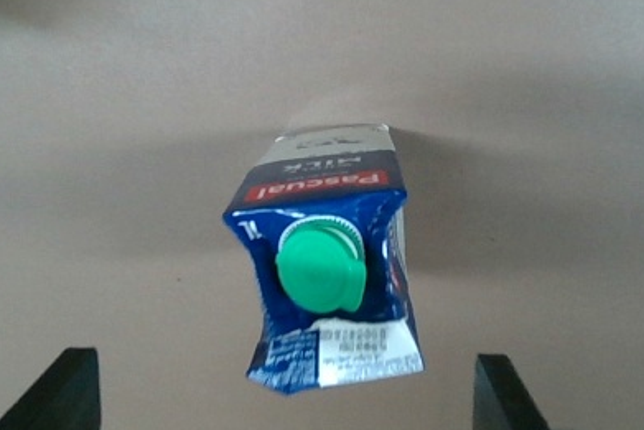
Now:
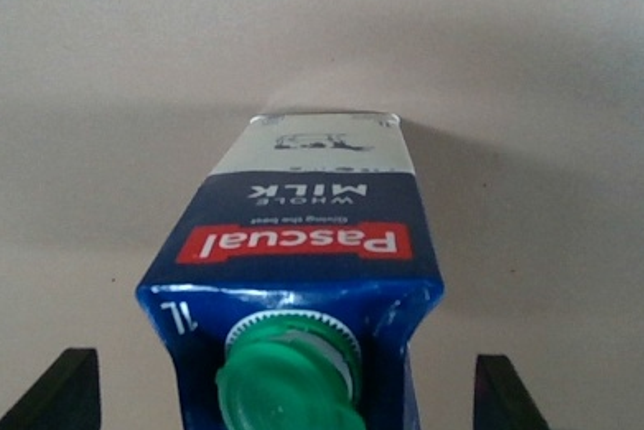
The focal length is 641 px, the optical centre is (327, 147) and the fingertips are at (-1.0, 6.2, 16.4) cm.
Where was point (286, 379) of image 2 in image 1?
[316, 250]
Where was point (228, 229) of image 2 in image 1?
[272, 184]
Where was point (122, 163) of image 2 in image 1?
[179, 184]
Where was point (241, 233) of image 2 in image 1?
[281, 185]
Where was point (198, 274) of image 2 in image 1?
[258, 205]
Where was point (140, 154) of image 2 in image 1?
[193, 175]
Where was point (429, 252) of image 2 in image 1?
[398, 180]
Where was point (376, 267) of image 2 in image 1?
[366, 190]
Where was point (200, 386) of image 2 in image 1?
[264, 271]
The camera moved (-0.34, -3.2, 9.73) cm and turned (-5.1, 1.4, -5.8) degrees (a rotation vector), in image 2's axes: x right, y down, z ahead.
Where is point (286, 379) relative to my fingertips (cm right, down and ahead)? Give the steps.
Match in image 1: (316, 250)
Lens distortion: small
With the camera's turn undone = (316, 250) rotated by (5.1, -1.4, 5.8) degrees = (293, 190)
Disparity in y = 190 - 379 = -189 px
Pixels from centre = 190 - 147 = 43 px
Depth = (focal length * move down - pixels from centre * move ahead) / disparity = (641 * (-3.2) - 43 * 9.73) / (-189) = (-2051.2 - 418.39) / (-189) = -2469.59 / (-189) = 13.1 cm
Right of the camera = (x - centre x) * depth / focal length = (286 - 327) * 13.1 / 641 = -0.8 cm
Down from the camera = (y - centre y) * depth / focal length = (379 - 147) * 13.1 / 641 = 4.7 cm
Offset = (right, down, depth) - fingertips = (-0.8, 4.7, 13.1) - (-1.0, 6.2, 16.4) = (0.2, -1.5, -3.3) cm
Between the fingers? maybe
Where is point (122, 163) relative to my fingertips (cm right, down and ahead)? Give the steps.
Match in image 1: (179, 184)
Lens distortion: small
With the camera's turn undone = (179, 184) rotated by (5.1, -1.4, 5.8) degrees = (162, 111)
Disparity in y = 111 - 163 = -52 px
Pixels from centre = 111 - 147 = -36 px
Depth = (focal length * move down - pixels from centre * move ahead) / disparity = (641 * (-3.2) - (-36) * 9.73) / (-52) = (-2051.2 - (-350.28)) / (-52) = -1700.92 / (-52) = 32.7 cm
Right of the camera = (x - centre x) * depth / focal length = (122 - 327) * 32.7 / 641 = -10.5 cm
Down from the camera = (y - centre y) * depth / focal length = (163 - 147) * 32.7 / 641 = 0.8 cm
Offset = (right, down, depth) - fingertips = (-10.5, 0.8, 32.7) - (-1.0, 6.2, 16.4) = (-9.5, -5.4, 16.3) cm
Between the fingers? no
